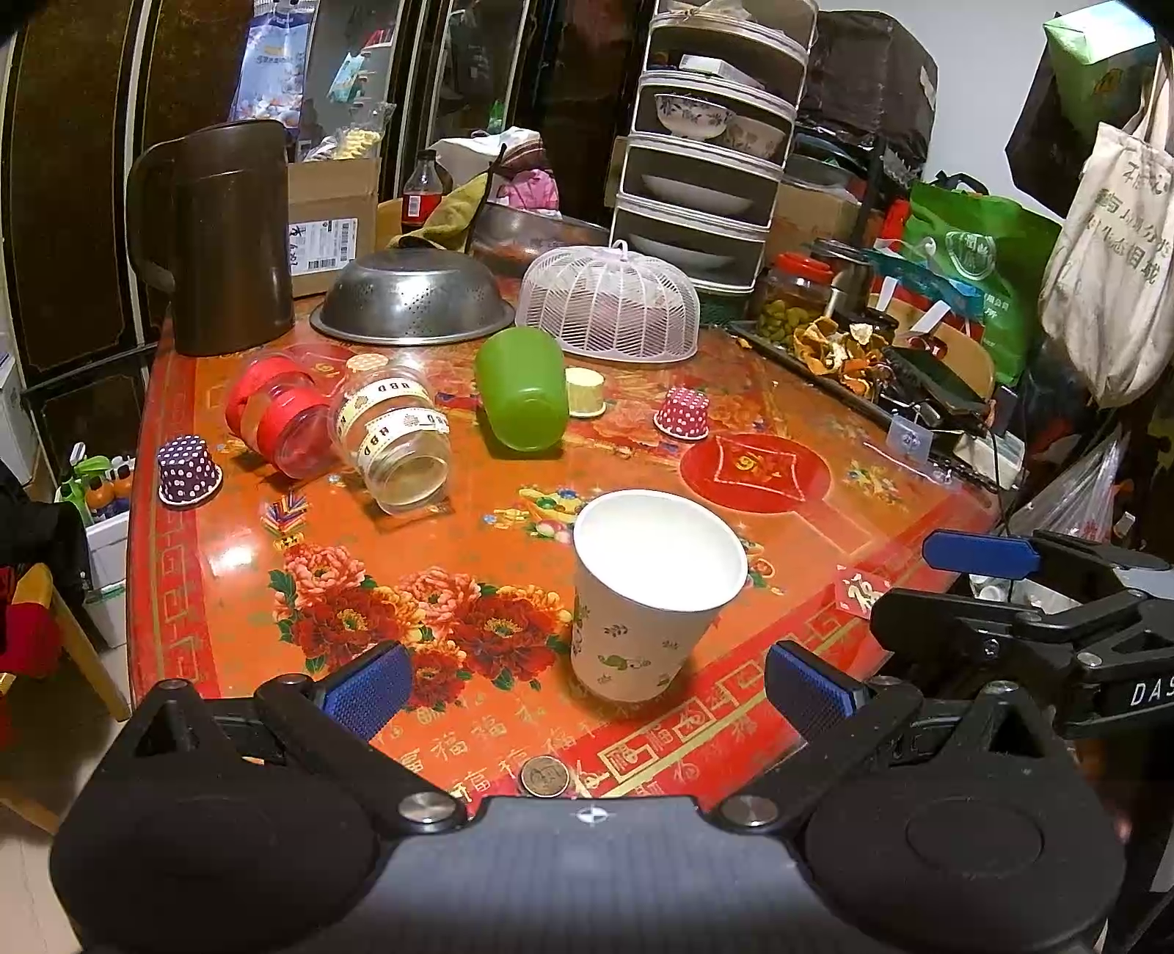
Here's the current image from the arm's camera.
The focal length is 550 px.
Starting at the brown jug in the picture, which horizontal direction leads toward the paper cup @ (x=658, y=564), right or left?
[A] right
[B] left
A
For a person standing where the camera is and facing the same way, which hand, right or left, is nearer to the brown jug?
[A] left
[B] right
A
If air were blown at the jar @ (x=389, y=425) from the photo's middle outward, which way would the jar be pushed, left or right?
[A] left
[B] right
A
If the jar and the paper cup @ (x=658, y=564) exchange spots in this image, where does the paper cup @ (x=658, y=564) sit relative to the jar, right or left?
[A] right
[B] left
B
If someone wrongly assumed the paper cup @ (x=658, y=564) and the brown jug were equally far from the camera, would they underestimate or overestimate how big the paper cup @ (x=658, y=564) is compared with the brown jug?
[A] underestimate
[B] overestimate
B
